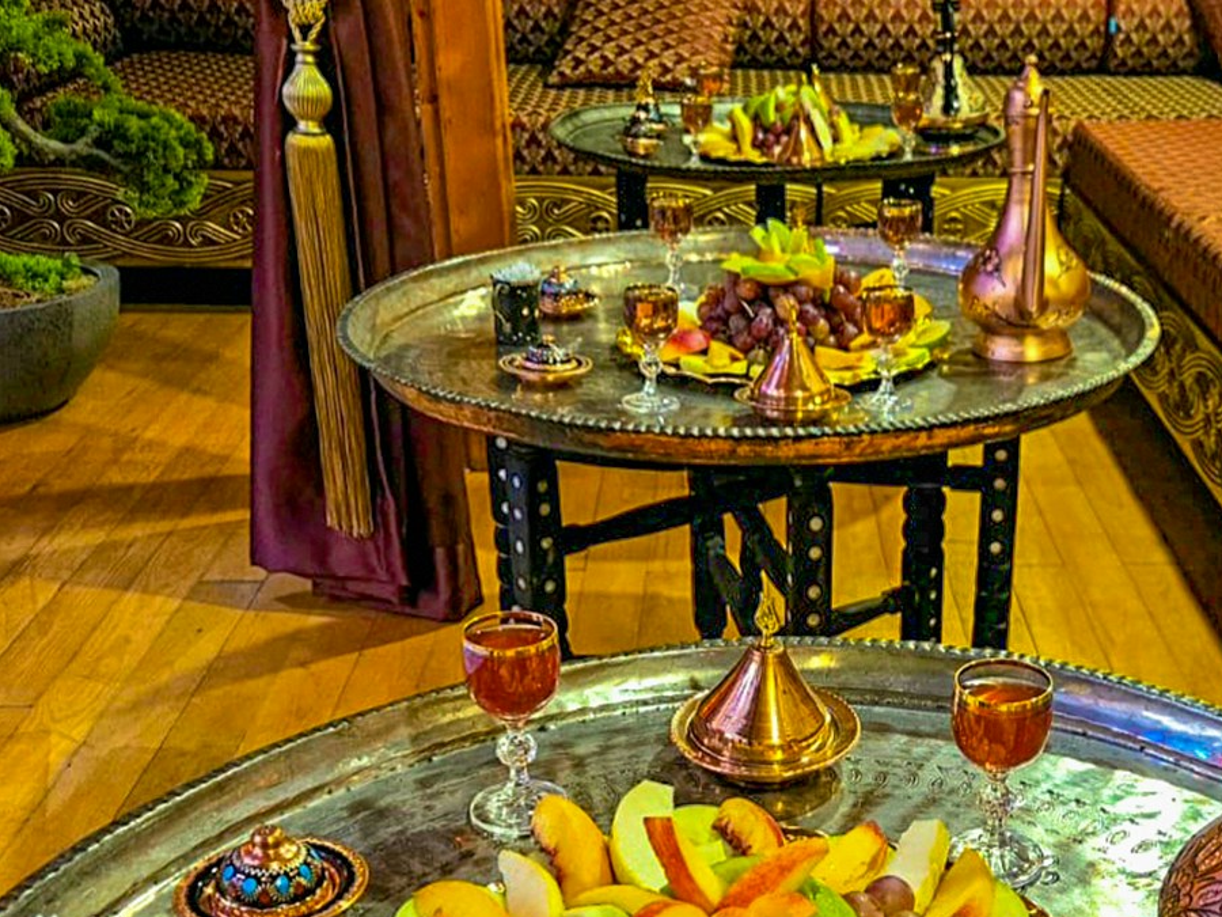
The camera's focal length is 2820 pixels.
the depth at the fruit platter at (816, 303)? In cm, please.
240cm from the camera.
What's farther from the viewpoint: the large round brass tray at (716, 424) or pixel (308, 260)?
Pixel (308, 260) is the more distant one.
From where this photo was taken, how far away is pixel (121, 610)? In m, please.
Roughly 2.89m from the viewpoint.
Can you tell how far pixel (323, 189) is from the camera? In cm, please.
The depth is 272cm.
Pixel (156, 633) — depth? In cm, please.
283cm or so.
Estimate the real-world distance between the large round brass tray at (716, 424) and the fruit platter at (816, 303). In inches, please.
It's about 9in.
